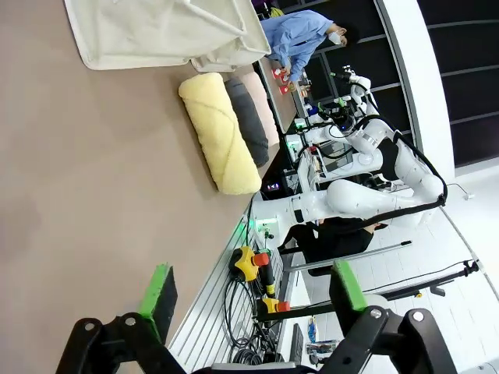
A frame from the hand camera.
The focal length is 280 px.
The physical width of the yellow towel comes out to 7.4 centimeters.
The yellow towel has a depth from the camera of 45.7 centimeters.
